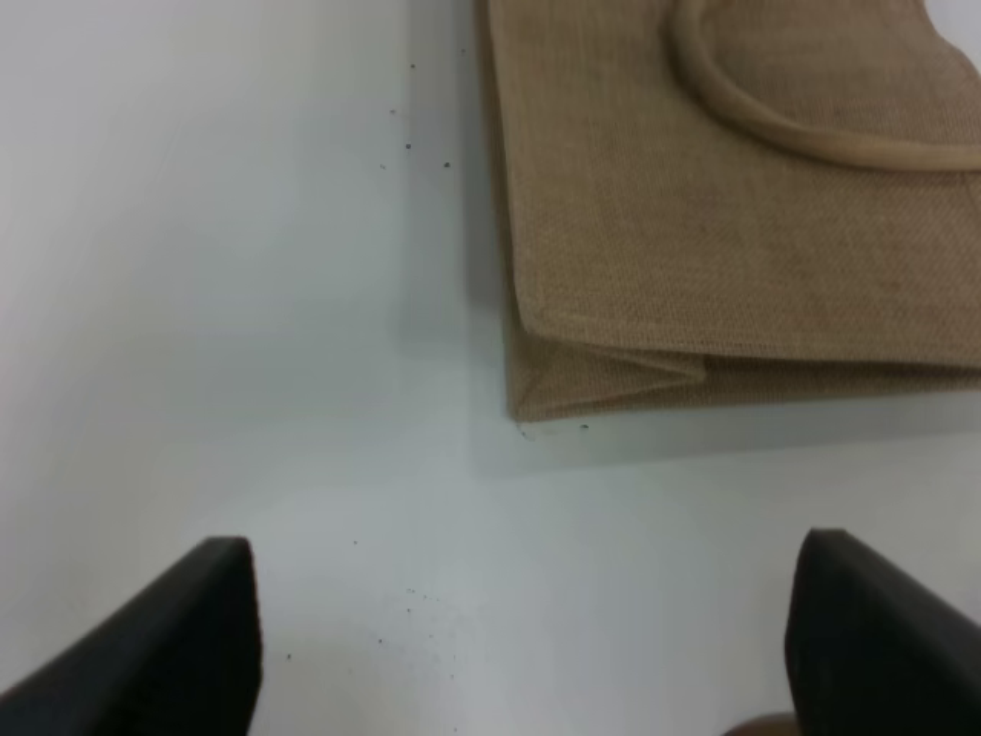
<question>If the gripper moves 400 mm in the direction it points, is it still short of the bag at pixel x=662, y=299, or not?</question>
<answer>No</answer>
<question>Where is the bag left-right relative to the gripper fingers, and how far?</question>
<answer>Should be 57 mm right.</answer>
